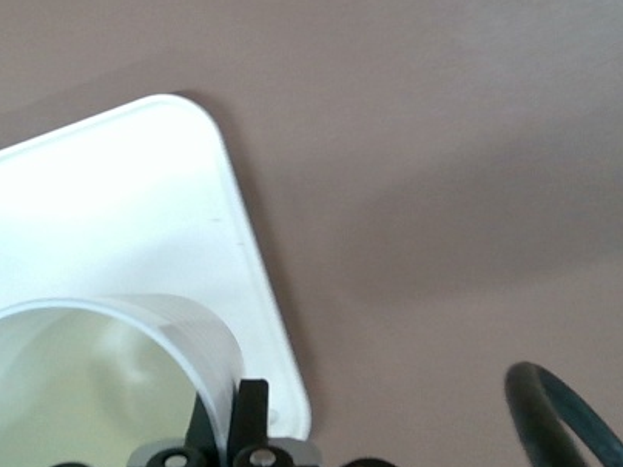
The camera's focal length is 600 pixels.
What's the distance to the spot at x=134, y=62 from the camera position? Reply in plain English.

32.1 centimetres, roughly.

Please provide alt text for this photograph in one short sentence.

A close view from a gripper shows a pale cup and a white tray-like object on a plain brownish surface, with a dark curved object at the lower right.

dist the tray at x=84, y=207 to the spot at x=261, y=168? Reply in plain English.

I'd say 10.8 centimetres.

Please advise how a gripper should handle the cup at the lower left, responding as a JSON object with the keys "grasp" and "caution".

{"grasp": "Close the fingers gently on the wall of the cup.", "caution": "Avoid squeezing hard, as the wall may deform, and keep the cup level in case it holds anything."}

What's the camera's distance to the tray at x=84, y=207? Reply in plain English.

Depth: 34.0 centimetres.

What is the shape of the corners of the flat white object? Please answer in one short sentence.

The visible corners of the flat white object are rounded.

